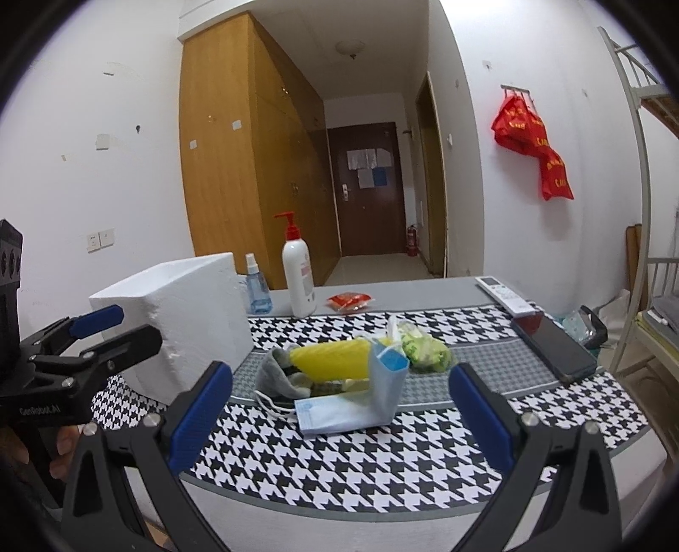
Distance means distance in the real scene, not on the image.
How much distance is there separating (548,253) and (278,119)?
211.5cm

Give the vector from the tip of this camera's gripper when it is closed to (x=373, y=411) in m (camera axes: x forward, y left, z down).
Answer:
(0.111, -0.032, 0.087)

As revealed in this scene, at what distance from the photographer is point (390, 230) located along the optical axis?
388.2 cm

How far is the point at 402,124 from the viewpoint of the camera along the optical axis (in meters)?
3.266

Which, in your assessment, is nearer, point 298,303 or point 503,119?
point 298,303

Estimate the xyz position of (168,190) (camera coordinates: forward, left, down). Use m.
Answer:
(1.338, 1.121, -0.639)

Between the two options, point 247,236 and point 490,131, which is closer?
point 490,131

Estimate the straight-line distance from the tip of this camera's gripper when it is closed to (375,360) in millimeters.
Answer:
83

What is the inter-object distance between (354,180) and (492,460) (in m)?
4.014

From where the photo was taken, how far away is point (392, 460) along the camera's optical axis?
0.636 feet

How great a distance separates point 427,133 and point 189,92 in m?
2.318

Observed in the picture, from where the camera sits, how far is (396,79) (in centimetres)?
257.1

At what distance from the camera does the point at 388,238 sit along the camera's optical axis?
3.928 metres

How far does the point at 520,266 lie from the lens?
48.53 inches

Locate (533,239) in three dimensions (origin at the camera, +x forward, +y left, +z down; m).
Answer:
(1.164, -1.104, -0.283)

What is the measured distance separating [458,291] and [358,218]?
3542 mm

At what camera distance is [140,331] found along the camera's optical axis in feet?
0.367

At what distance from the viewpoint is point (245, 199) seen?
146.4 cm

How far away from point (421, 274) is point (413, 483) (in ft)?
9.637

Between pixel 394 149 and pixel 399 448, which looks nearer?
pixel 399 448

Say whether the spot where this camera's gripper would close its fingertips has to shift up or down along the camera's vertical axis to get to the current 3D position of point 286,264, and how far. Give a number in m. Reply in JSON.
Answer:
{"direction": "up", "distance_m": 0.080}

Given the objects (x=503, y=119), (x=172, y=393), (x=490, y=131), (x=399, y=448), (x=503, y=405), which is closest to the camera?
(x=503, y=405)

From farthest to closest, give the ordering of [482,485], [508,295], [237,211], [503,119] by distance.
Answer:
1. [237,211]
2. [503,119]
3. [508,295]
4. [482,485]

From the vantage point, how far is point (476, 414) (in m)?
0.079

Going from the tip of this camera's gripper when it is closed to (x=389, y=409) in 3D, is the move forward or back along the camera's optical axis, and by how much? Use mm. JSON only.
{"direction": "forward", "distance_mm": 93}

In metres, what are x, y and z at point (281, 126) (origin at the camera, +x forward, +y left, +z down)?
(1.767, 0.472, -1.307)

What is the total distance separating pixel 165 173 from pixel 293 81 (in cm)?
166.2
